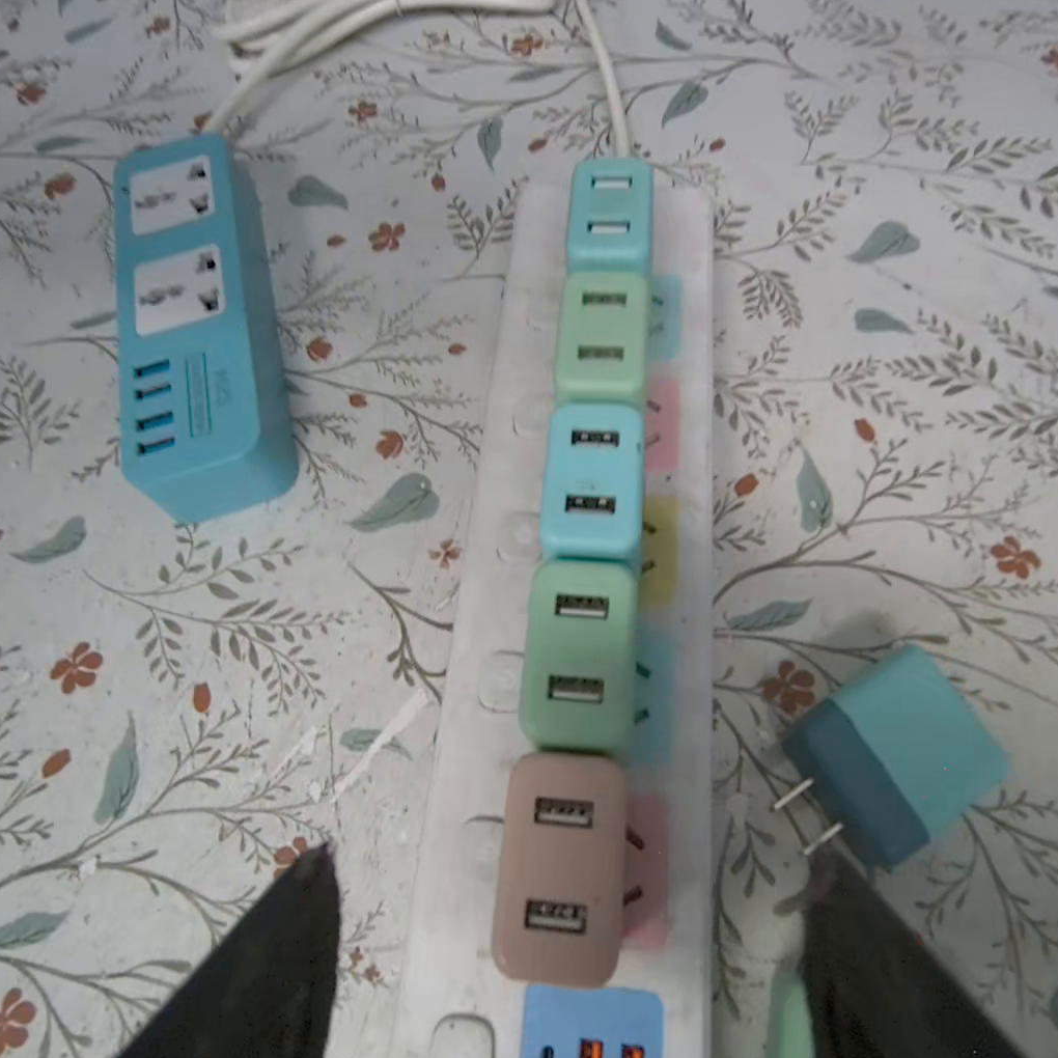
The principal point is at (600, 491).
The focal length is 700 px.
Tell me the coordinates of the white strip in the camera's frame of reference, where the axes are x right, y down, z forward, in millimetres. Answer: -28, 59, 203
